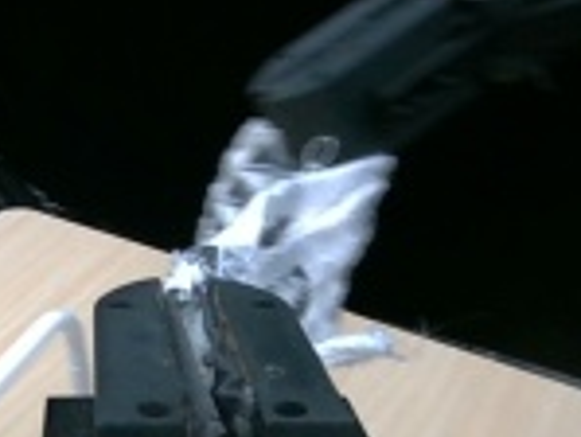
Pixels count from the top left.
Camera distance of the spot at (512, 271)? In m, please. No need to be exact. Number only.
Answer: 1.2
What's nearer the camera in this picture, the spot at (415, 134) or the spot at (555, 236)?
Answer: spot at (415, 134)
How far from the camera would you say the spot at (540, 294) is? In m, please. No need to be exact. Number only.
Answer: 1.2
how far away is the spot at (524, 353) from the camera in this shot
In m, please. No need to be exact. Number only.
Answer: 1.3
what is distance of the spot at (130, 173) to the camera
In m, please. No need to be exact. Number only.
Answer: 1.5
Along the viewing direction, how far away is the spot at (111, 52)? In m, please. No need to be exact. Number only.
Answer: 1.3
